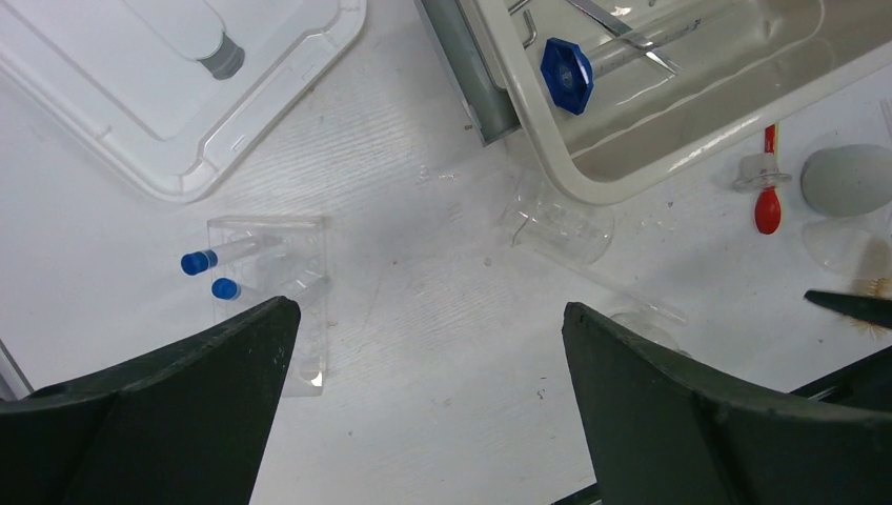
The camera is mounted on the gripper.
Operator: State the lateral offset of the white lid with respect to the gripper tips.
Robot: left by 23.8 cm
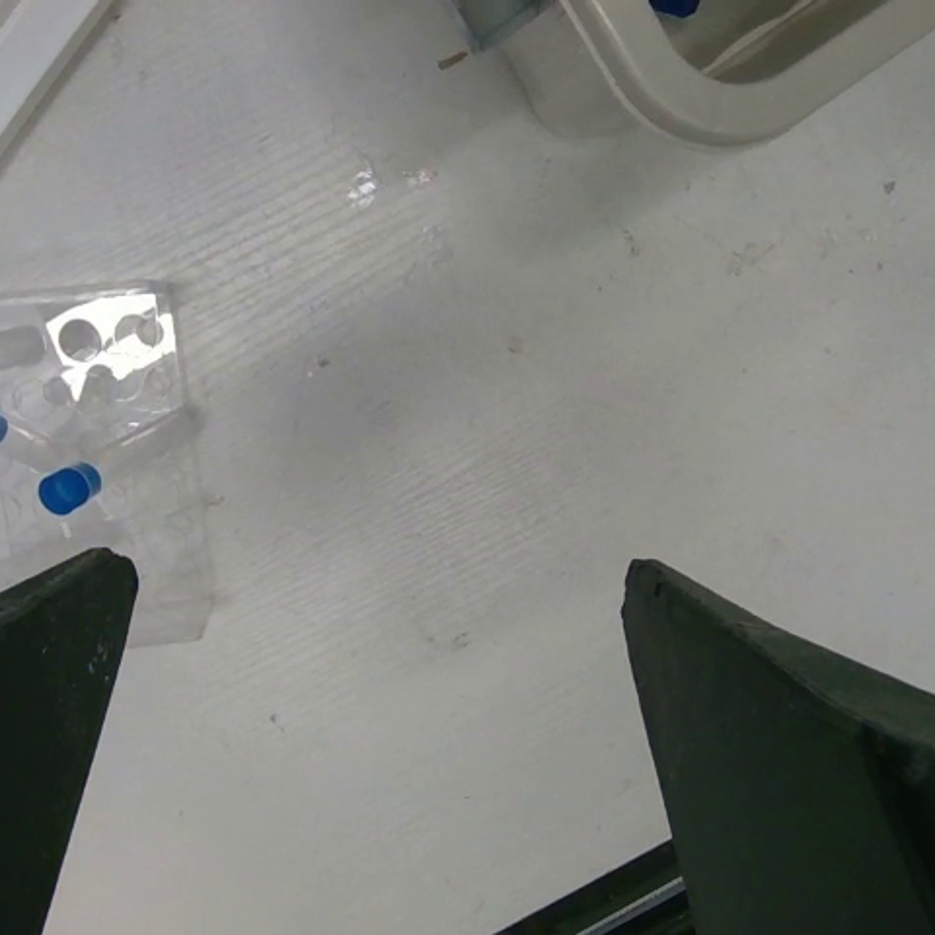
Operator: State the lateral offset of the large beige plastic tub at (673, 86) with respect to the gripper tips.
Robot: right by 6.4 cm
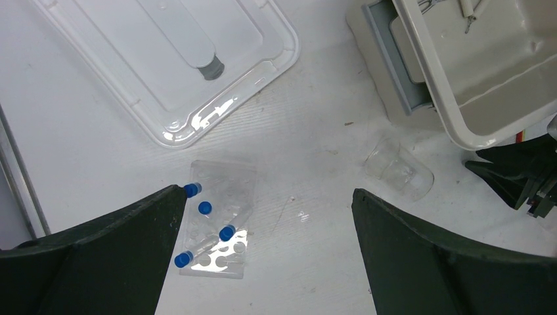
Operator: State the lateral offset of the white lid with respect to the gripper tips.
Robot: left by 13.9 cm
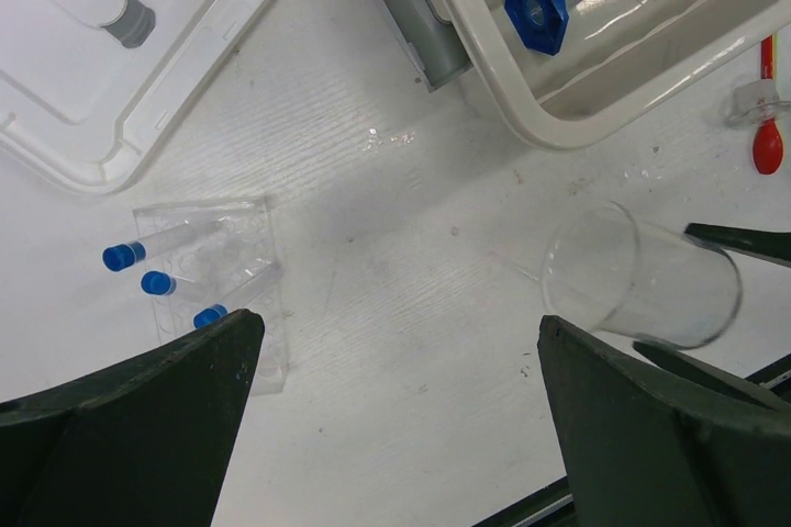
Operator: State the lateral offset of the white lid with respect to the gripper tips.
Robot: left by 21.5 cm
